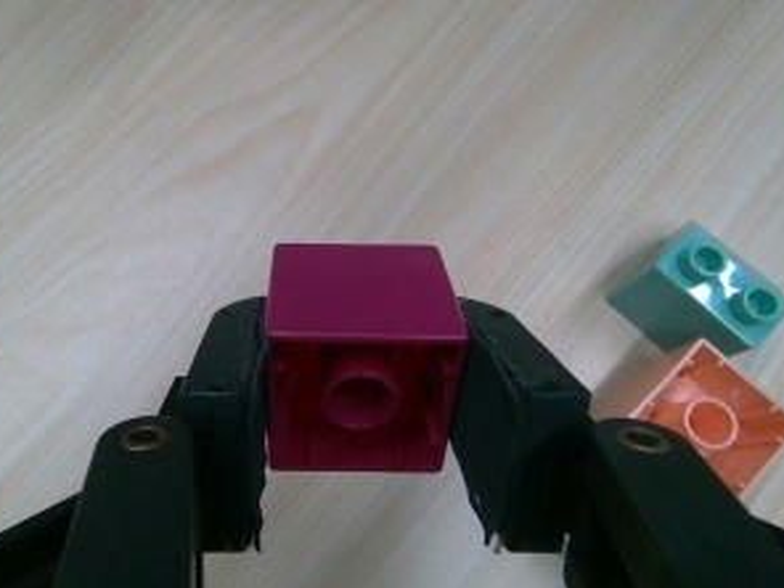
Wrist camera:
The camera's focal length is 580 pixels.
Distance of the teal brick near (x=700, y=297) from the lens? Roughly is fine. ~148 millimeters.
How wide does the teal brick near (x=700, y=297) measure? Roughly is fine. ~31 millimeters.
